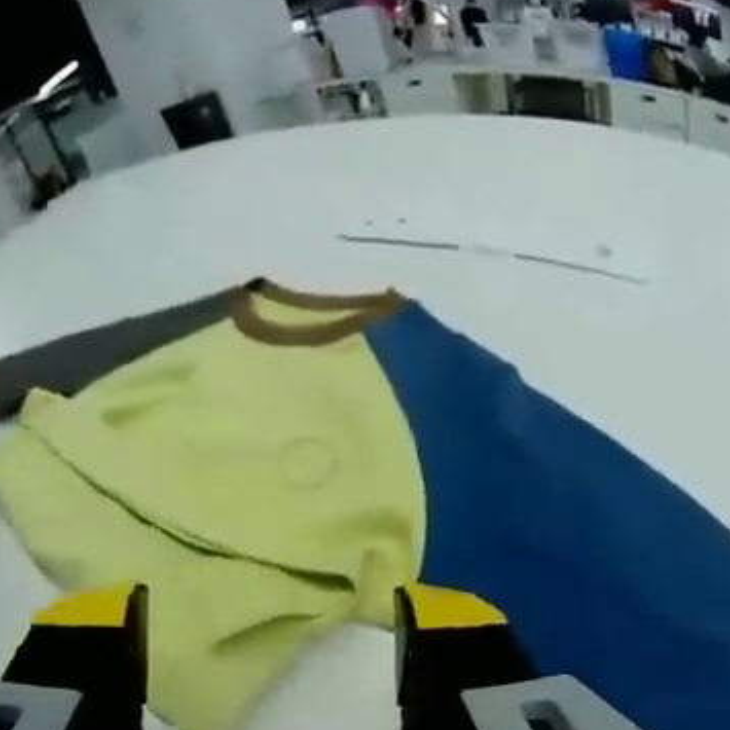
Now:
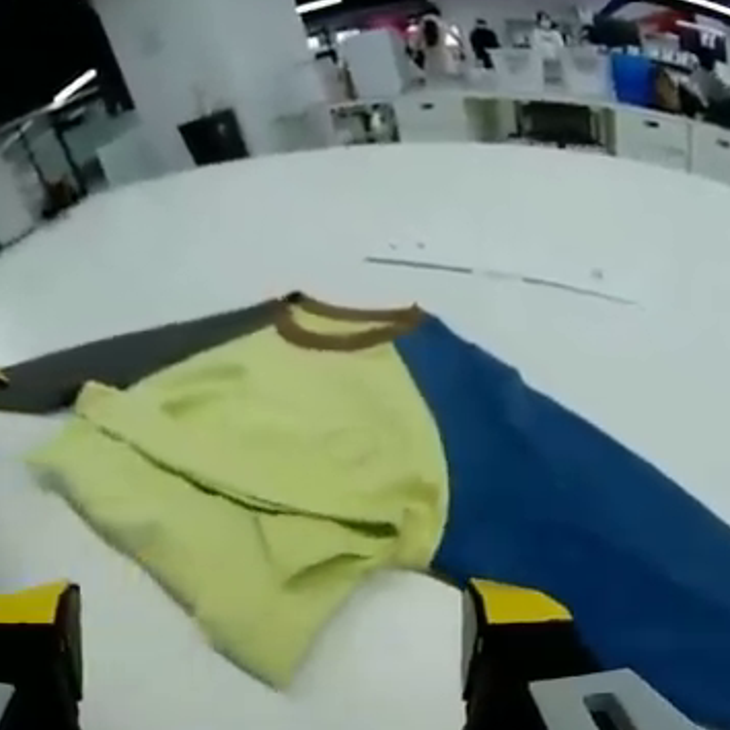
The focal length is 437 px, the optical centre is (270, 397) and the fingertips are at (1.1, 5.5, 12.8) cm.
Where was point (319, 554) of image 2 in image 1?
[261, 612]
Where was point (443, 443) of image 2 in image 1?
[418, 452]
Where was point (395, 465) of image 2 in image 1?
[359, 490]
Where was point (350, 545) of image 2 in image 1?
[297, 602]
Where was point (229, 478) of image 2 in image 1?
[161, 508]
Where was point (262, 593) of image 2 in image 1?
[192, 653]
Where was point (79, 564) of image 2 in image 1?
[20, 596]
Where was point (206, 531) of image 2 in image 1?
[138, 571]
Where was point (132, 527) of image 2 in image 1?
[60, 563]
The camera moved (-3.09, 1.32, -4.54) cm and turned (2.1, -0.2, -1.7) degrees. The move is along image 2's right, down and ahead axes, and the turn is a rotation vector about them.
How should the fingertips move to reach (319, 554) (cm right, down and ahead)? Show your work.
In image 1: (261, 612)
Lens distortion: too large to triangulate
Depth ≈ 19.6 cm
Right of the camera ≈ 2.3 cm
Down from the camera ≈ 7.4 cm
From the fingertips = (right, down, depth) - fingertips = (2.3, 7.4, 19.6) - (1.1, 5.5, 12.8) = (1.2, 1.9, 6.8) cm
Between the fingers? no
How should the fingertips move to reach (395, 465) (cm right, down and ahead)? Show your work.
In image 1: (359, 490)
Lens distortion: small
Without the rotation = (359, 490) rotated by (-2.1, 0.2, 1.7) degrees = (358, 510)
Parallax in y = 510 - 465 = 45 px
Pixels from centre = 510 - 397 = 113 px
Depth = (focal length * move down - pixels from centre * move ahead) / parallax = (437 * 1.32 - 113 * (-4.54)) / 45 = (576.84 - (-513.02)) / 45 = 1089.86 / 45 = 24.2 cm
Right of the camera ≈ 7.2 cm
Down from the camera ≈ 3.9 cm
From the fingertips = (right, down, depth) - fingertips = (7.2, 3.9, 24.2) - (1.1, 5.5, 12.8) = (6.1, -1.6, 11.4) cm
Between the fingers? no
